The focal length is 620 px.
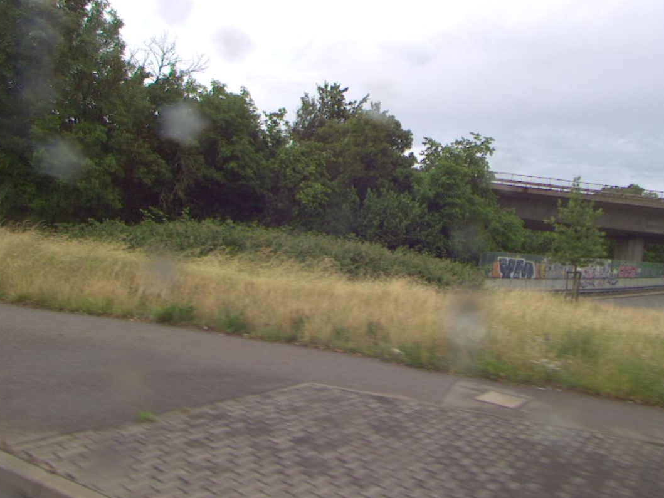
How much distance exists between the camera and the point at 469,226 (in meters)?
35.0

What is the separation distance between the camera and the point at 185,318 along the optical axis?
10239mm

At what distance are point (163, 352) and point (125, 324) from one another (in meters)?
2.19

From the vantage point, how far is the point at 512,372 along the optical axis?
8.95 meters

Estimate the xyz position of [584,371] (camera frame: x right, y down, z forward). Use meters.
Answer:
(3.77, 1.76, 9.05)

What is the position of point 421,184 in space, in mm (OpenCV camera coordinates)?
(4859, -3395, 33570)

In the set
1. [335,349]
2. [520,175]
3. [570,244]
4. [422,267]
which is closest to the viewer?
[335,349]

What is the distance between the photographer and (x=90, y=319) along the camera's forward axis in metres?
9.28

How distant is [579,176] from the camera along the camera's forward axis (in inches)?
1049

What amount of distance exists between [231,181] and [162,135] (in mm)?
3520

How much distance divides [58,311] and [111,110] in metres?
17.1

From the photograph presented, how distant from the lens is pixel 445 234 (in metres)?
34.4

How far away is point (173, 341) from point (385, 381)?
9.35 ft

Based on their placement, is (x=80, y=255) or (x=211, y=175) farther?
(x=211, y=175)

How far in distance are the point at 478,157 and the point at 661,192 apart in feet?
103

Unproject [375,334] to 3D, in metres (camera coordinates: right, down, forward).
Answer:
(0.72, 1.35, 10.08)

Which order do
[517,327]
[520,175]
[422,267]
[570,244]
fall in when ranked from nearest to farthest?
[517,327]
[422,267]
[570,244]
[520,175]

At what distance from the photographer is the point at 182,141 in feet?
89.3

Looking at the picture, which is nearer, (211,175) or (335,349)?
(335,349)

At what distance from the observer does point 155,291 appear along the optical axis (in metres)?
11.2

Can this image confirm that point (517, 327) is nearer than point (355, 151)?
Yes

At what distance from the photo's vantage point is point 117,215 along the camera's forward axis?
26765mm

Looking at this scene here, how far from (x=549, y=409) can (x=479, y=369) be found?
1.83 meters
